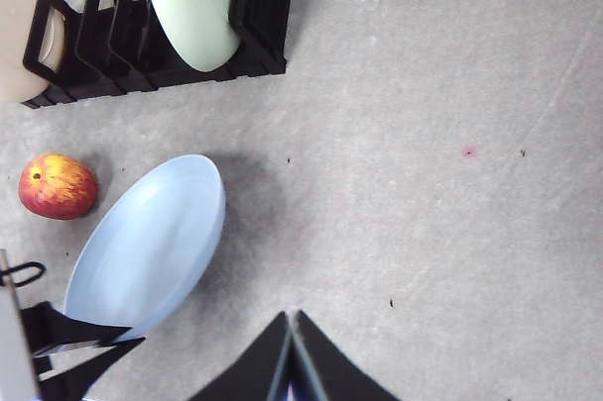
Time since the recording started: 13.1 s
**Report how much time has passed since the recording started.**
13.1 s

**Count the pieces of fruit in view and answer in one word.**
One

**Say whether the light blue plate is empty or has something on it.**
The light blue plate is empty.

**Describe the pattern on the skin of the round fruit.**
red and yellow streaks

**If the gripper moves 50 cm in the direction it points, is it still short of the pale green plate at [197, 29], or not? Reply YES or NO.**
NO

